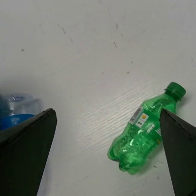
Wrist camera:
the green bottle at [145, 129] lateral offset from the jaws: 5.0cm right
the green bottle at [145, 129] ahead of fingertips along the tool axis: 5.9cm
